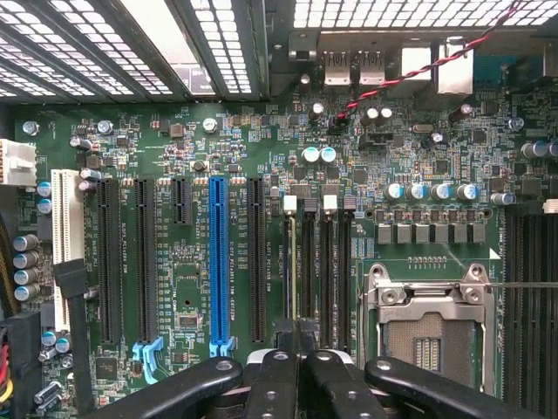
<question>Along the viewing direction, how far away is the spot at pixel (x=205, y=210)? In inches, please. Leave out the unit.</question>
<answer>7.6</answer>
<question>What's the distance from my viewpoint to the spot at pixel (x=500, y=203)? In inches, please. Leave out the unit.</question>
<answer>7.4</answer>
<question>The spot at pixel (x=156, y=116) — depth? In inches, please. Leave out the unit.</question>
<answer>7.5</answer>
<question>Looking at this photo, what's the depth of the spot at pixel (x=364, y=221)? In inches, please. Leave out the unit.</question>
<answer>7.5</answer>
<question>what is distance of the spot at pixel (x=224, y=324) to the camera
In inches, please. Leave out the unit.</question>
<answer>7.3</answer>
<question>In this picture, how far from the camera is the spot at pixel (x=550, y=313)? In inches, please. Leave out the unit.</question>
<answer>7.5</answer>
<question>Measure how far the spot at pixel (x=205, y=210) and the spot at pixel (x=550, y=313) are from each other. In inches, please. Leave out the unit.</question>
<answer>8.0</answer>
